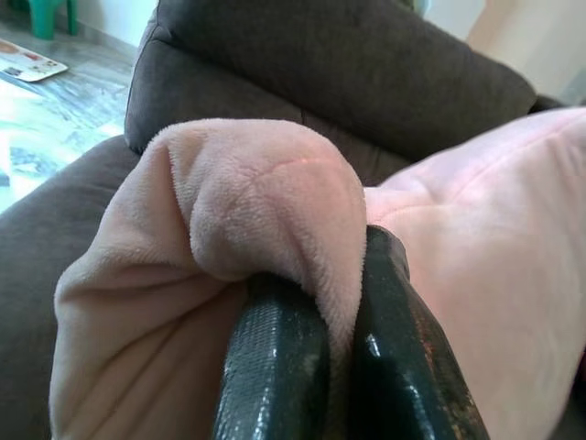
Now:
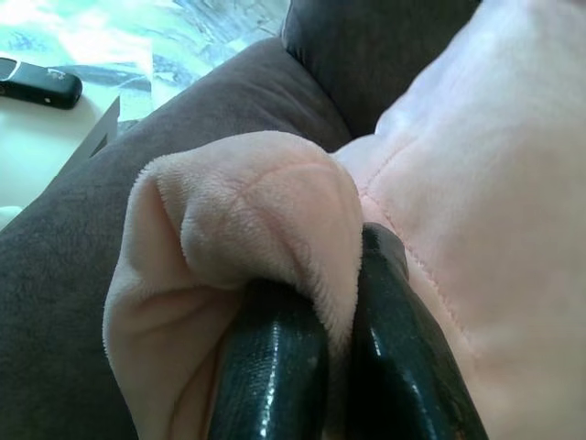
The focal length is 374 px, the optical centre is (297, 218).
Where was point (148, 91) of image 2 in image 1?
[6, 185]
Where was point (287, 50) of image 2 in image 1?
[131, 148]
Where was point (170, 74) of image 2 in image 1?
[32, 165]
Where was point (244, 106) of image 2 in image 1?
[84, 207]
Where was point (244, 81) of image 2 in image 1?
[84, 183]
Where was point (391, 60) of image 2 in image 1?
hidden
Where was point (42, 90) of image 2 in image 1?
out of view
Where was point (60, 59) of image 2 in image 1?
out of view
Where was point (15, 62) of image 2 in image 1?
out of view
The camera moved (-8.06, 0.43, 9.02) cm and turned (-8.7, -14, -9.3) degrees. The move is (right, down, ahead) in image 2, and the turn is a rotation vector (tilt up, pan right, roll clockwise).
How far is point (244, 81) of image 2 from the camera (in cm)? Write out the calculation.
Match in image 1: (84, 183)
Lens distortion: small
Without the rotation = (84, 183) rotated by (8.7, 14, 9.3) degrees = (199, 106)
Disparity in x = 199 − 244 = -45 px
Pixels from centre = 199 − 297 = -98 px
Depth = (focal length × move right − pixels from centre × move ahead) ÷ disparity = (374 × (-8.06) − (-98) × 9.02) ÷ (-45) = (-3014.44 − (-883.96)) ÷ (-45) = -2130.48 ÷ (-45) = 47.3 cm
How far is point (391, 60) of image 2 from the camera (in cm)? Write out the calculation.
Match in image 1: hidden, so can't triangulate
Depth ≈ 49.4 cm
